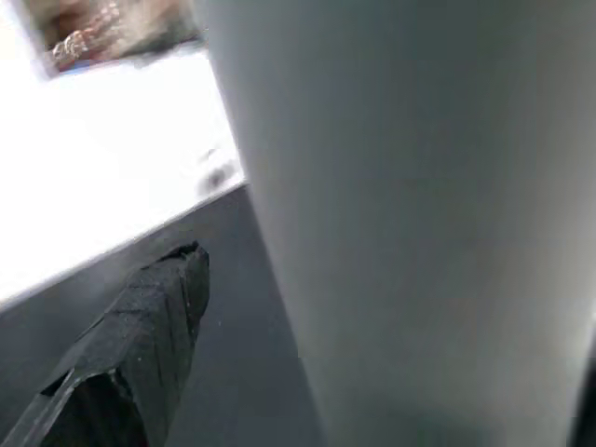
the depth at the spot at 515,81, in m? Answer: 0.025 metres
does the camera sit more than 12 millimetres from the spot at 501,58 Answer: yes
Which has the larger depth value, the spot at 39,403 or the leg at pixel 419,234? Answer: the spot at 39,403
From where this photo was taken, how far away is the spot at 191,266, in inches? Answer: 3.3 inches
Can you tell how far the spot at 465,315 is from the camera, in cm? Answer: 3.5 centimetres
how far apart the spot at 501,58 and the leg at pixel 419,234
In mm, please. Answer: 14 millimetres
